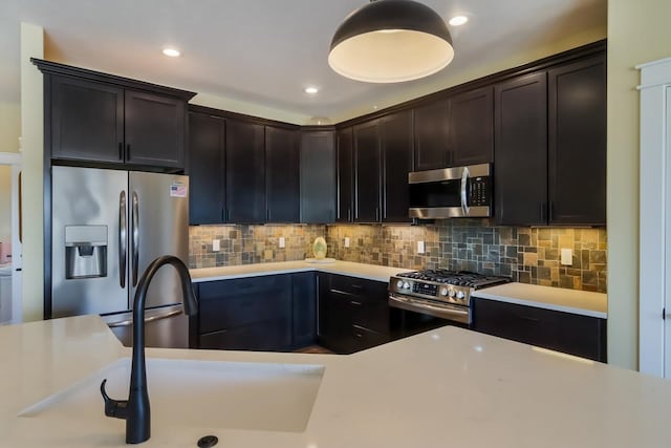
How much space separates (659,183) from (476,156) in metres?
1.22

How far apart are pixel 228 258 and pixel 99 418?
309 cm

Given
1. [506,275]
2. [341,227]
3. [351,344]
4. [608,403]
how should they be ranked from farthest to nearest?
[341,227] > [351,344] > [506,275] > [608,403]

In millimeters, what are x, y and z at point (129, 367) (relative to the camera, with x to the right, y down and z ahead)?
(-693, 483, 1294)

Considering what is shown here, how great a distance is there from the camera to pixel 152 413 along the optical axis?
3.78 ft

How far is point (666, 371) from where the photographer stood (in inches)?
73.6

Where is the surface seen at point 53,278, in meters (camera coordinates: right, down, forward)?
(-1.83, 0.35, 2.50)

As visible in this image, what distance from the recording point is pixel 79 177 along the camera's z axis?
258cm

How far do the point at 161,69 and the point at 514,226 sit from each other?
9.97 ft

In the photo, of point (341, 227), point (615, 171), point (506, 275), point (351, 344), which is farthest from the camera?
point (341, 227)

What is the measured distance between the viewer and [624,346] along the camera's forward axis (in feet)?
6.56

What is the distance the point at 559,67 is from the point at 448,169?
0.99 metres

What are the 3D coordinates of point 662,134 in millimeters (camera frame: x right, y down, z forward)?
(1576, -430, 1855)

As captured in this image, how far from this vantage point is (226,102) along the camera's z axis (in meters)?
3.99

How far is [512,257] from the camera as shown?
305 cm

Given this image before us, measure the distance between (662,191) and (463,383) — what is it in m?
1.55

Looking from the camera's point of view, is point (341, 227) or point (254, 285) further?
point (341, 227)

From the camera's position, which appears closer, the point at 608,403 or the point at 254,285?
the point at 608,403

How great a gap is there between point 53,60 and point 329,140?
2487 mm

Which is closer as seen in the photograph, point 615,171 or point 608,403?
point 608,403

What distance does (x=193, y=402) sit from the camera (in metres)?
1.19

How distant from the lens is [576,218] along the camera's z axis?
2.39 meters

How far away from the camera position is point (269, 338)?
3729 mm
